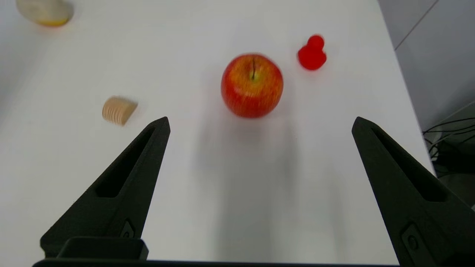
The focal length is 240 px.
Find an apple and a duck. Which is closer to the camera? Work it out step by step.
Apple: pixel (252, 85), depth ≈ 28.3 cm
Duck: pixel (311, 55), depth ≈ 37.0 cm
Compare the depths: 28.3 < 37.0
Closer to the camera: apple
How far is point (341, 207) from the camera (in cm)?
28.5
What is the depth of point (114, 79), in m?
0.352
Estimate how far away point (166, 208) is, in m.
0.268
